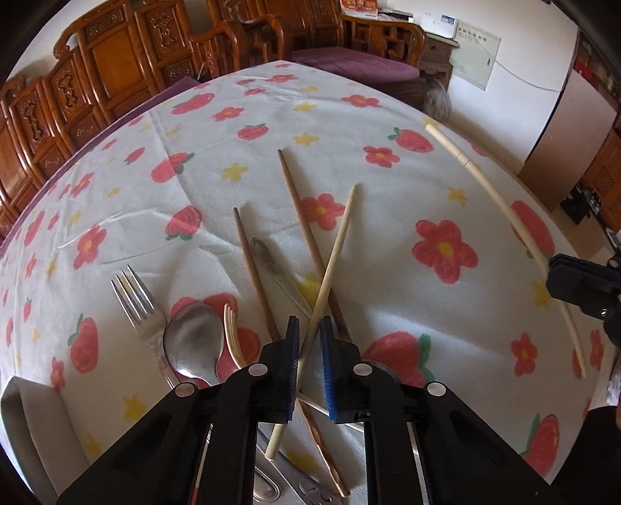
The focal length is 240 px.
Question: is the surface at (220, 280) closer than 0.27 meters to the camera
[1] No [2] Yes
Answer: [2] Yes

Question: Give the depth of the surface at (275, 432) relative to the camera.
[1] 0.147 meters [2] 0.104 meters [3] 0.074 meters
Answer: [2] 0.104 meters

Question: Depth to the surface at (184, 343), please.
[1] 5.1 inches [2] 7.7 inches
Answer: [1] 5.1 inches

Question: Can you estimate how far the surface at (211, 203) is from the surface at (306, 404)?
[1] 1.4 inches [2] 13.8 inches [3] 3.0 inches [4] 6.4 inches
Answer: [4] 6.4 inches

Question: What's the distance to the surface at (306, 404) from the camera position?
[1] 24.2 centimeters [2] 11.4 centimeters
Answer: [2] 11.4 centimeters

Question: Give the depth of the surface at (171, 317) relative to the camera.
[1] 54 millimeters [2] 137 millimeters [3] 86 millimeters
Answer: [2] 137 millimeters

